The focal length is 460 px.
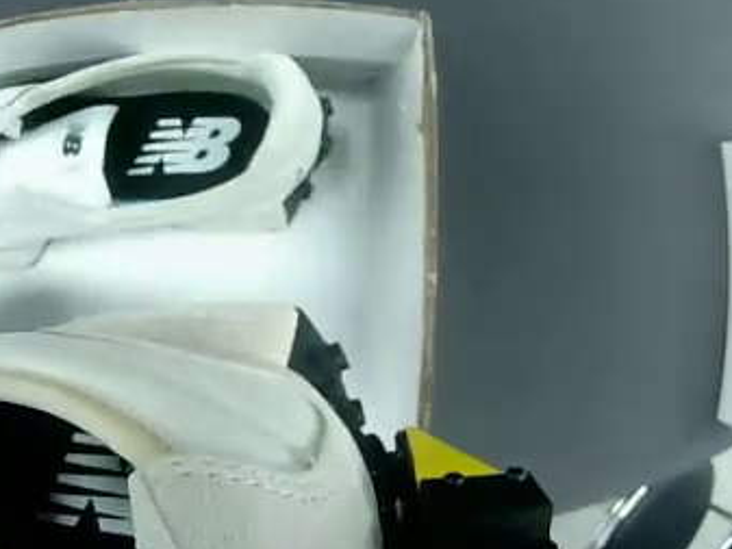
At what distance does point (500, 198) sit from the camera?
0.300m

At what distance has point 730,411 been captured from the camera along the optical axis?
368mm

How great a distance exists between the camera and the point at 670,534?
684 millimetres

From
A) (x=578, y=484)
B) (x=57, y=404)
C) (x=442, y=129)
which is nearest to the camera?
(x=57, y=404)

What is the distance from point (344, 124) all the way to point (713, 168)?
1.197 ft

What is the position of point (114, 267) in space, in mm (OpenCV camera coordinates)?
(-153, -3, 250)

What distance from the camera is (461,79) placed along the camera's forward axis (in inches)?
11.29

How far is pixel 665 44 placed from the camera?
1.067ft

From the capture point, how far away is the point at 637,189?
1.072ft

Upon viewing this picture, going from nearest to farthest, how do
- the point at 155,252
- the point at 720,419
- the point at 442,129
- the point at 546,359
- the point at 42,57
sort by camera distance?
the point at 42,57 → the point at 155,252 → the point at 442,129 → the point at 546,359 → the point at 720,419

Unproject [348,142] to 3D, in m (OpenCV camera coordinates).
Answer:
(-0.011, -0.081, 0.273)

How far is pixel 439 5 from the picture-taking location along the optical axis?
27.9cm

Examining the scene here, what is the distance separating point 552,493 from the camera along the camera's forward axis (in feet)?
1.110

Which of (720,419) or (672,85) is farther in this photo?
(720,419)

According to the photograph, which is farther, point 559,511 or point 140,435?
point 559,511

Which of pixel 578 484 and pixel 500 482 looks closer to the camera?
pixel 500 482

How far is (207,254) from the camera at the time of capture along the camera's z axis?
0.262 m

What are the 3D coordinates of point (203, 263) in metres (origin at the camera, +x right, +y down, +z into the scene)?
(-0.097, -0.006, 0.262)

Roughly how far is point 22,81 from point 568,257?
1.245ft

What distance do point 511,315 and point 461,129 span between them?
0.436 ft

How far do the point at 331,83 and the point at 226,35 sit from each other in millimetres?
90

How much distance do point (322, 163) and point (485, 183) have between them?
0.110 m

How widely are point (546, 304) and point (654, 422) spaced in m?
0.191
